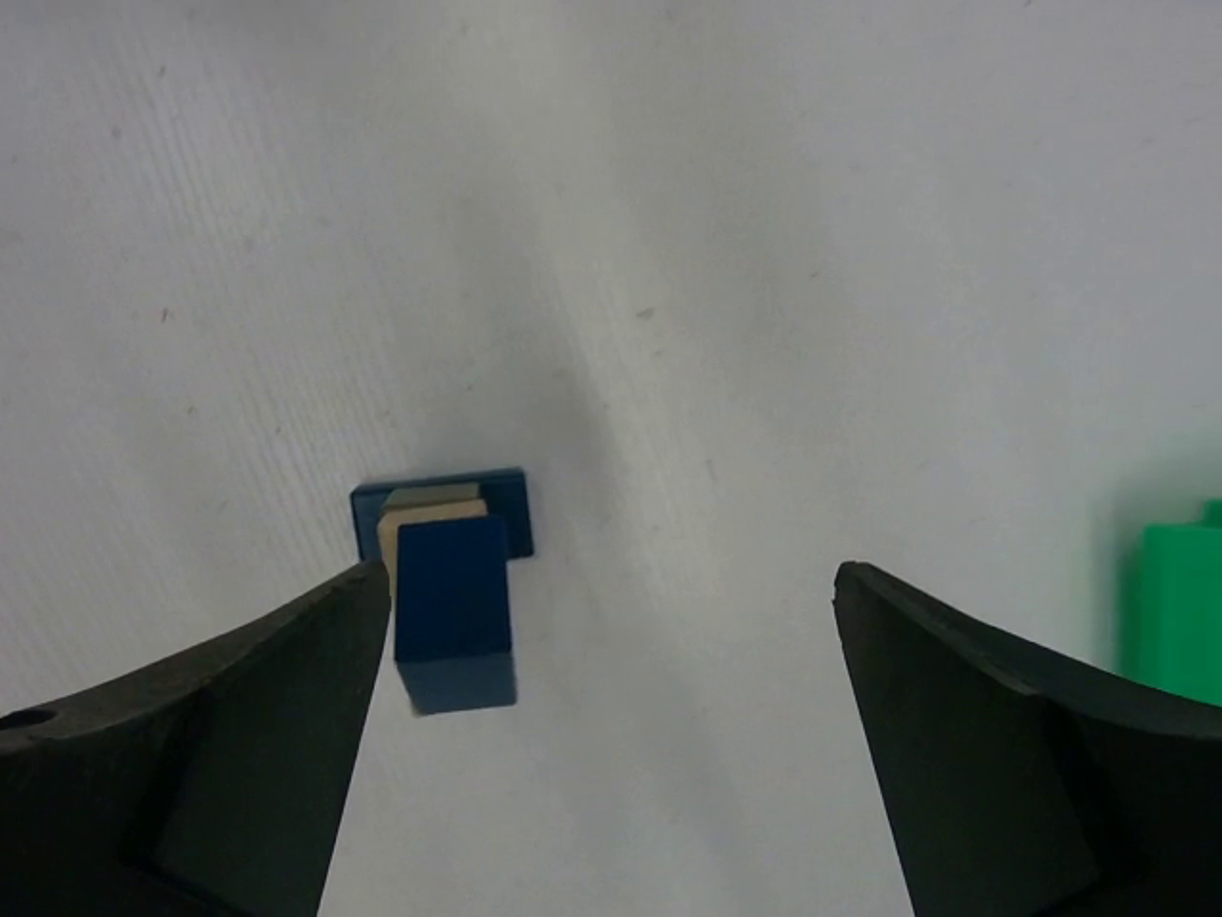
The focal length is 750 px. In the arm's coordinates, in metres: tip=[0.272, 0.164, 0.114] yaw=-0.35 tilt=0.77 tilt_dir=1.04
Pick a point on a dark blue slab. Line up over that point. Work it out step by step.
Dark blue slab: pixel (503, 488)
Where the gripper would land: (562, 477)
Offset right in the image ≈ -0.021 m
Offset up in the image ≈ -0.001 m
Image right, in the arm's axes = (cos(yaw), sin(yaw)) = (cos(-0.35), sin(-0.35)) = (0.939, -0.343)
Image up, in the arm's axes = (-sin(yaw), cos(yaw)) = (0.343, 0.939)
Move = offset right * image right + offset up * image up = -0.021 * (0.939, -0.343) + (-0.001) * (0.343, 0.939) = (-0.020, 0.006) m
Goal = tip + move = (0.272, 0.164) + (-0.020, 0.006) = (0.252, 0.170) m
Distance to move = sqrt((-0.020)^2 + 0.006^2) = 0.021 m
Lined up already (within 0.02 m)? 0.021 >= 0.02, so no
